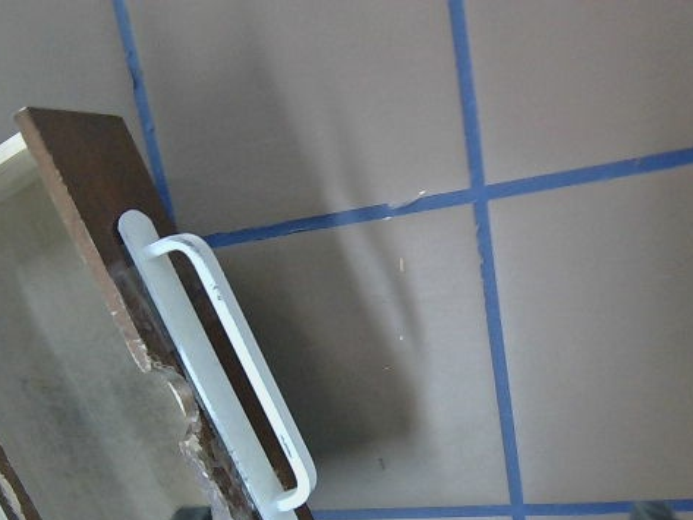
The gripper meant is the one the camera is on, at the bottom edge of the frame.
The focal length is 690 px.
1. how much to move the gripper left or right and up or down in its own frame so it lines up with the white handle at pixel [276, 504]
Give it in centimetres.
6.9 cm to the left and 9.2 cm down
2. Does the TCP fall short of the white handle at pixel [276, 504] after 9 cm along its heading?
yes
